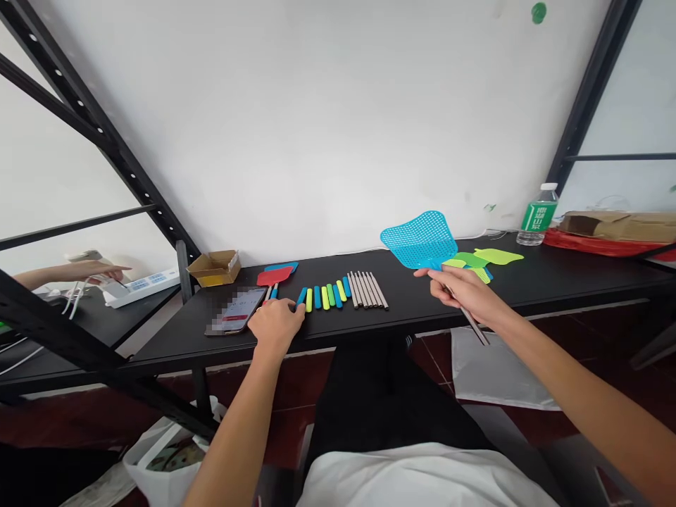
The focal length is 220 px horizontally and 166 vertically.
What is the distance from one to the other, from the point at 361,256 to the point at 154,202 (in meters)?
0.596

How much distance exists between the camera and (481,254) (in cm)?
61.4

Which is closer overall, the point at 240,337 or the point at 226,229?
the point at 240,337

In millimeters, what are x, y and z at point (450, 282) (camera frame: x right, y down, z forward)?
(151, 51, 288)

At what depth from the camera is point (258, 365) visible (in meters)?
0.336

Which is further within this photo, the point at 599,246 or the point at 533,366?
the point at 599,246

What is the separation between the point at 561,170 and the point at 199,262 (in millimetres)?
1134

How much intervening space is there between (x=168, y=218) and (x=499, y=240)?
1018 mm

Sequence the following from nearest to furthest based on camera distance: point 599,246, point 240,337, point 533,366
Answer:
point 533,366, point 240,337, point 599,246

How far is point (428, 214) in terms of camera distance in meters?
0.322

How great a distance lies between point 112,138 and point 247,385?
2.348ft

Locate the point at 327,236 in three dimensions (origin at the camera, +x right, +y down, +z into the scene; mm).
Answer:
(-30, -74, 727)

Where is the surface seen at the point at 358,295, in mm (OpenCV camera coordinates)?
(49, 125, 508)

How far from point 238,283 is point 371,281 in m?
0.384

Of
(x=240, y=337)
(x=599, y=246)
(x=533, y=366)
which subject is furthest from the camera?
(x=599, y=246)

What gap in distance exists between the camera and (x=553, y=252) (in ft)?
2.004

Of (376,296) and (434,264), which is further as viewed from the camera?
(376,296)

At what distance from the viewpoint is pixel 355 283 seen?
556mm

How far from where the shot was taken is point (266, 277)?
0.668 meters

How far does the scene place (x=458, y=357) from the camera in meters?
0.979

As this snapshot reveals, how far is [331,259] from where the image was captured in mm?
734

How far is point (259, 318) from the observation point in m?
0.412

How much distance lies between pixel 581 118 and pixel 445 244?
0.668m
